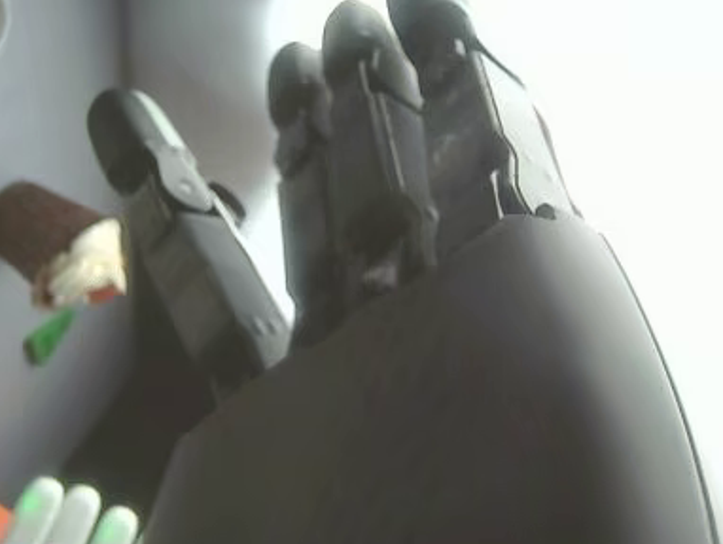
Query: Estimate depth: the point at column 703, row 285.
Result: 40 cm
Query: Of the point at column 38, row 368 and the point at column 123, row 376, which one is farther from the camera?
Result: the point at column 123, row 376
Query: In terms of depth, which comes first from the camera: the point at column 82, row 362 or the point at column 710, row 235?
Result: the point at column 710, row 235
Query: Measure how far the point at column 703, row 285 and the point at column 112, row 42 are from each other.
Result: 39 cm
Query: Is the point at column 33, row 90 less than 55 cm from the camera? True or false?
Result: true
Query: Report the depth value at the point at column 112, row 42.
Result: 35 cm
